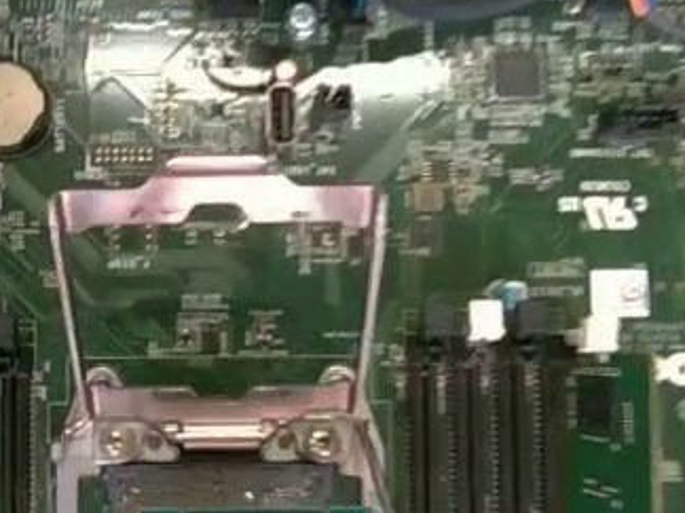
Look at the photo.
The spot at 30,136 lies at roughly 188 mm from the camera.
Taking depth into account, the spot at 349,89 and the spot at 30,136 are 75 mm apart.
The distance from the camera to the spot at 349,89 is 200 mm.
